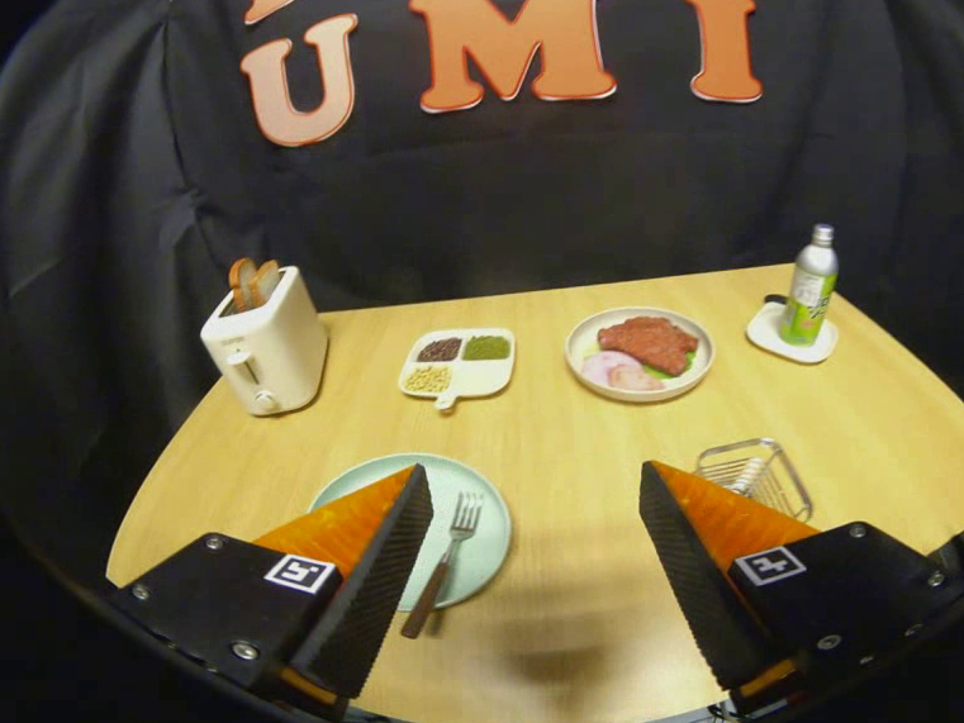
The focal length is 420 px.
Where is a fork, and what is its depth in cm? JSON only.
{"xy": [469, 502], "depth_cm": 34.3}
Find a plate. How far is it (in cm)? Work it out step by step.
Pixel: (582, 346)
Endpoints: (565, 354), (713, 354)
Size in pixels = 713 - 565 = 148 px
Actual size ≈ 20.2 cm
Depth = focal length · actual size / size in pixels = 420 · 20.2 / 148 = 57.3 cm
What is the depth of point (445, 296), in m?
0.809
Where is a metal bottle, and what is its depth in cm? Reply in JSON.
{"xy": [818, 261], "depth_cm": 43.4}
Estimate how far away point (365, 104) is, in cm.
59.7
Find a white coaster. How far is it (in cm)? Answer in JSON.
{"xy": [761, 327], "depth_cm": 55.4}
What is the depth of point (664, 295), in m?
0.718
